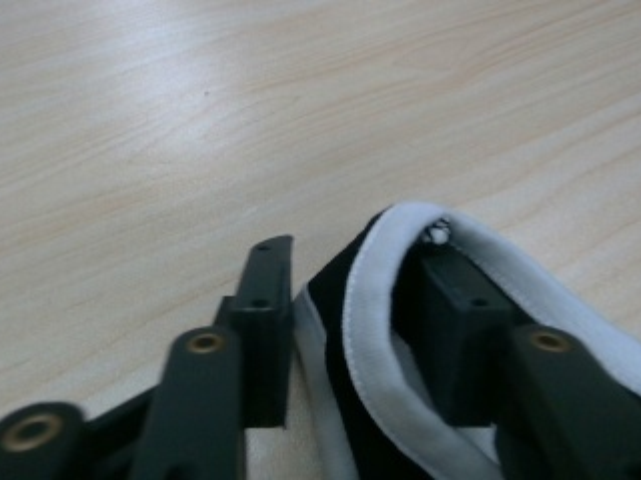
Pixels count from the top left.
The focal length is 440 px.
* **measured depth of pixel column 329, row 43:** 0.184 meters
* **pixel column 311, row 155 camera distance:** 0.153 meters
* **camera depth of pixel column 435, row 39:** 0.182 meters
